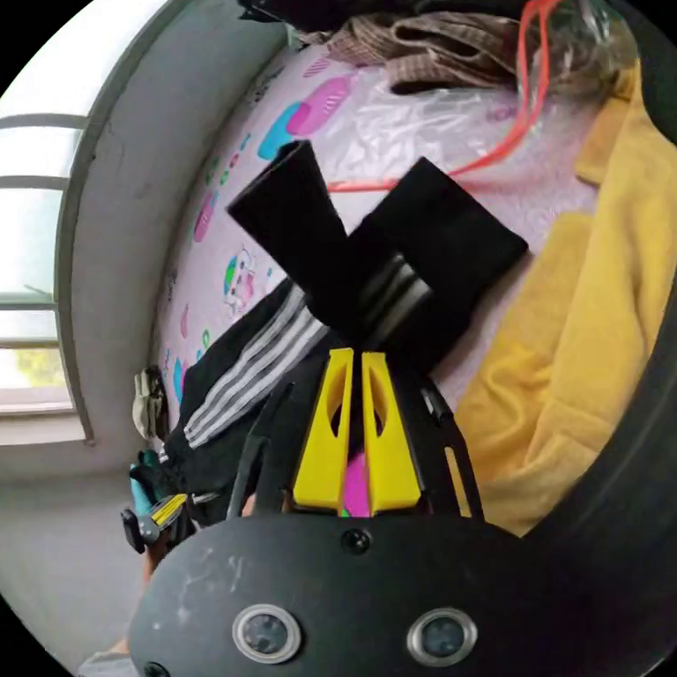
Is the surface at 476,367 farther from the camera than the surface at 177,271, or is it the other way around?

surface at 177,271

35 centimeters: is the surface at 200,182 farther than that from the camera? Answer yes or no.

Yes

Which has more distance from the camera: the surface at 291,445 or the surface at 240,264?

surface at 240,264

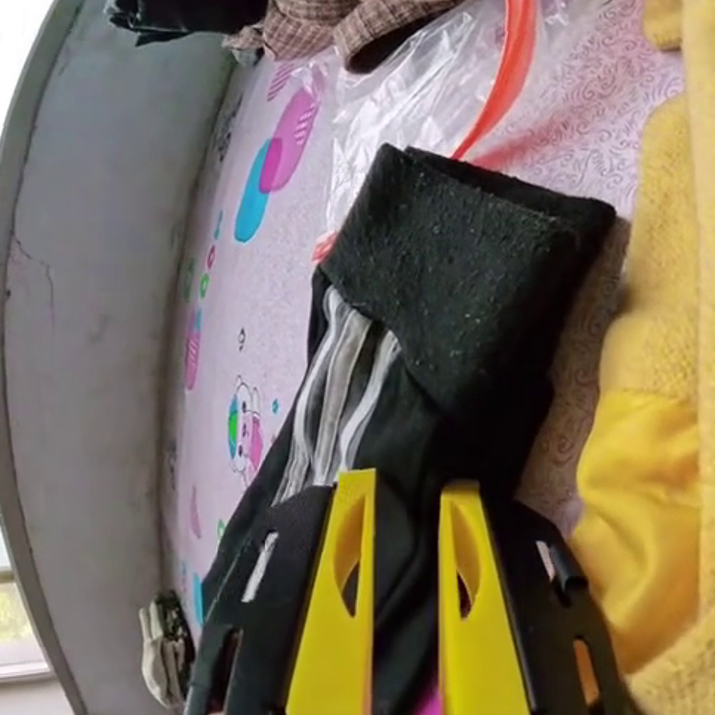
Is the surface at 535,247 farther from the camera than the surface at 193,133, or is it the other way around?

surface at 193,133

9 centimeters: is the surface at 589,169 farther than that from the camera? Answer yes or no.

Yes

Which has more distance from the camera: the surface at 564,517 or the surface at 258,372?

surface at 258,372

